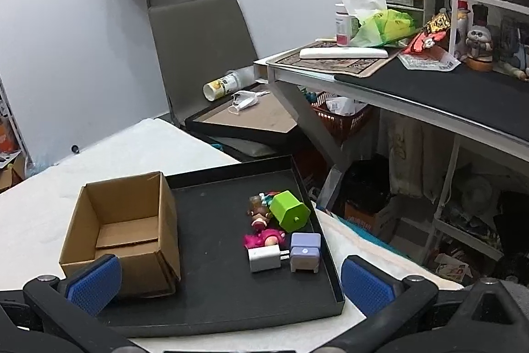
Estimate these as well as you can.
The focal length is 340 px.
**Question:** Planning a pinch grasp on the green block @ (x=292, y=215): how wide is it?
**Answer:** approx. 4.7 cm

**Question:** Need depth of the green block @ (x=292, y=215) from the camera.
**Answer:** approx. 53.8 cm

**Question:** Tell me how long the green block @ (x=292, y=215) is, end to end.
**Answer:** approx. 6.9 cm

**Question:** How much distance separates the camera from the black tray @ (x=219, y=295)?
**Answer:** approx. 47.5 cm

